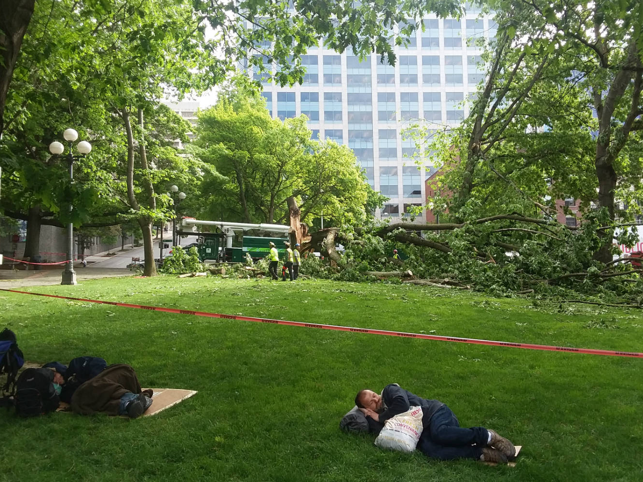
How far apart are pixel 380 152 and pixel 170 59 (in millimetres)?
56466

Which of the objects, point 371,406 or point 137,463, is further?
point 371,406

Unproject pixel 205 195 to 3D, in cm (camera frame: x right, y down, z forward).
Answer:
(-859, -338, 3398)

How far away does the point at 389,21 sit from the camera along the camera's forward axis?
7.00 meters

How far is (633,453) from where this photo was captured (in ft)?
11.2

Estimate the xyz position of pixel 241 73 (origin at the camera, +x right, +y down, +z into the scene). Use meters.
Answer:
(-1.87, -3.93, 10.75)

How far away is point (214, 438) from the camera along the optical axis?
12.0 ft

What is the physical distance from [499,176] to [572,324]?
10708mm

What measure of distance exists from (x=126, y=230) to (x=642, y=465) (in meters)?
37.0

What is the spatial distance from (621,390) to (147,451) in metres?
4.61

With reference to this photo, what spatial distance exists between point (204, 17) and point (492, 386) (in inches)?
302

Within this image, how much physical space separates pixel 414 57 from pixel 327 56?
12.5 metres

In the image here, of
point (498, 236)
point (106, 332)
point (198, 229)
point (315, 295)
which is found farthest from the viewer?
point (198, 229)

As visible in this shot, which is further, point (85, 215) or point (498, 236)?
point (498, 236)

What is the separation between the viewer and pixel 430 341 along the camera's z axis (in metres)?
6.65

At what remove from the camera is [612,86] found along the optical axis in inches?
582

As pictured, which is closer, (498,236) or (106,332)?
(106,332)

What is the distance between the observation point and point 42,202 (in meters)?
4.16

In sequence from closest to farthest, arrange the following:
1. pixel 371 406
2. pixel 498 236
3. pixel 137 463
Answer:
pixel 137 463 → pixel 371 406 → pixel 498 236

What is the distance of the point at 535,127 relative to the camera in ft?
64.5

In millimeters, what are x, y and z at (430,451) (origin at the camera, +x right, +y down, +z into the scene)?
(814, 1577, 3414)

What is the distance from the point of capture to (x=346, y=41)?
7.62m

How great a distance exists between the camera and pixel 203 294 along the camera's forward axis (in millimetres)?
12155
